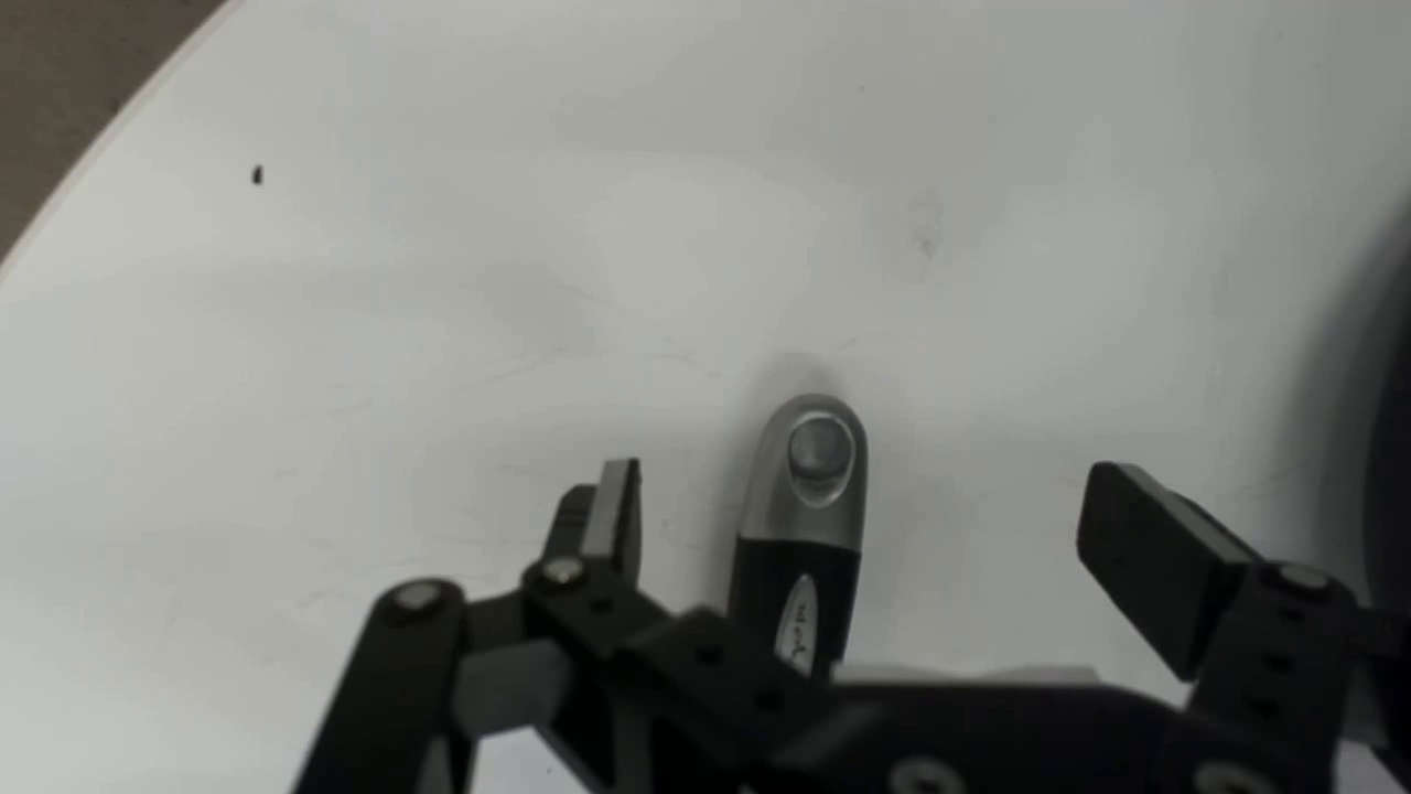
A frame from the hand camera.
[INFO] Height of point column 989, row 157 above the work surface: 0 millimetres
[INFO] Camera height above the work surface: 182 millimetres
